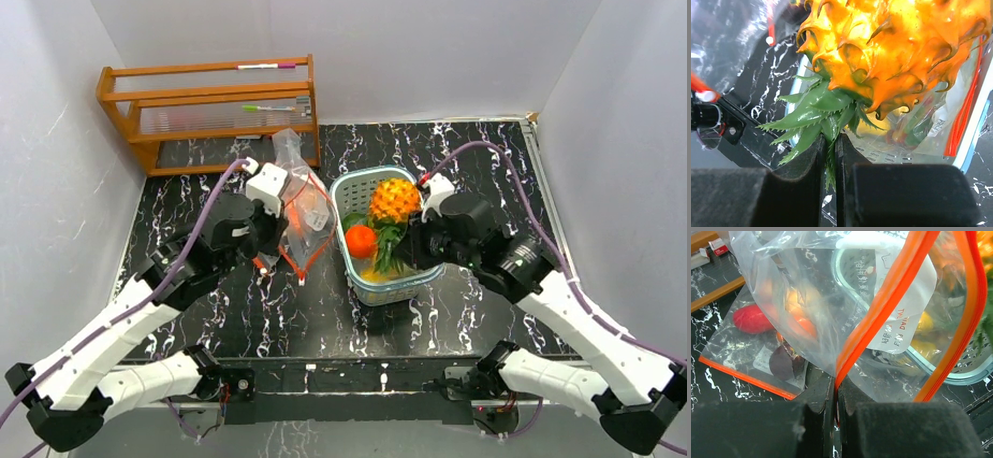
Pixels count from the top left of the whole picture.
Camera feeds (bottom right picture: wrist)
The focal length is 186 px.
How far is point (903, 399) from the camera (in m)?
0.407
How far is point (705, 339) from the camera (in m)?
0.443
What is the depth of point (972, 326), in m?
0.086
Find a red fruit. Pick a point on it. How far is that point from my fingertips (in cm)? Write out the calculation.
Where the fingertips would meet: at (836, 369), depth ≈ 14.9 cm
Red fruit: at (750, 319), depth ≈ 39.5 cm
Ahead = object depth - fingertip depth = 39.5 - 14.9 = 24.6 cm
Right of the fingertips ≈ -18.8 cm
Down from the fingertips ≈ -7.5 cm
Total distance = √(ahead² + right² + down²) = √(24.6² + (-18.8)² + (-7.5)²) = 31.9 cm
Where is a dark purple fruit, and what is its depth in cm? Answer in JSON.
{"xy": [780, 363], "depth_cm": 35.8}
